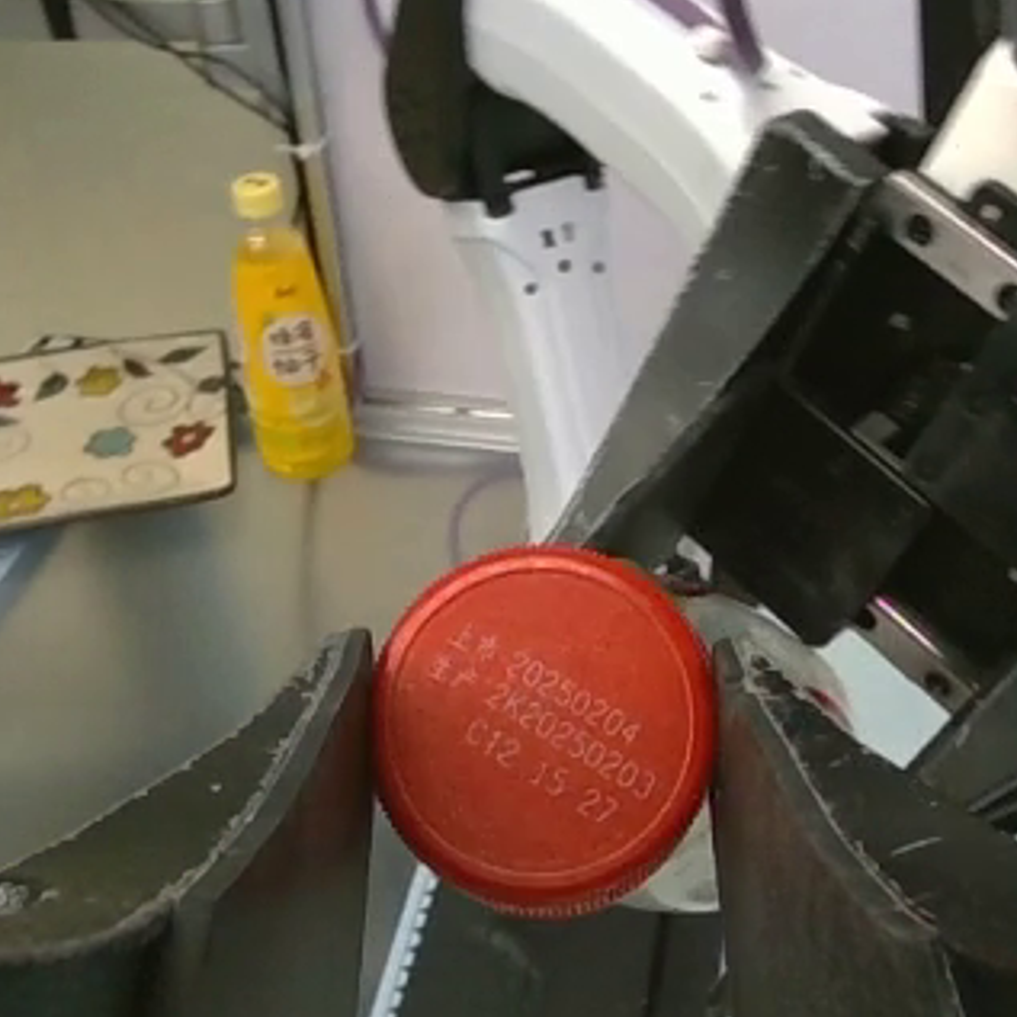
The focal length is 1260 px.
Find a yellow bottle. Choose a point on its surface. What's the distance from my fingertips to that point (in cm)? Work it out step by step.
Where the fingertips would meet: at (549, 653), depth ~ 14.9 cm
Yellow bottle: at (299, 399), depth ~ 85.9 cm
Forward = object depth - fingertip depth = 85.9 - 14.9 = 71.0 cm
Right of the fingertips ~ -17.6 cm
Down from the fingertips ~ -9.3 cm
Straight-line distance = sqrt(forward**2 + right**2 + down**2) = sqrt(71.0**2 + (-17.6)**2 + (-9.3)**2) = 73.7 cm
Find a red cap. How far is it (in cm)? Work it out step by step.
Position in the image: (540, 681)
Edge pixels: (545, 546), (545, 912)
Apparent size = 912 - 546 = 366 px
Real size ~ 4.0 cm
Distance = focal length * real size / apparent size = 1260 * 4.0 / 366 = 13.8 cm
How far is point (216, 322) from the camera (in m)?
1.027
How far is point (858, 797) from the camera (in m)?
0.092
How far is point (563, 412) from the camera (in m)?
0.575
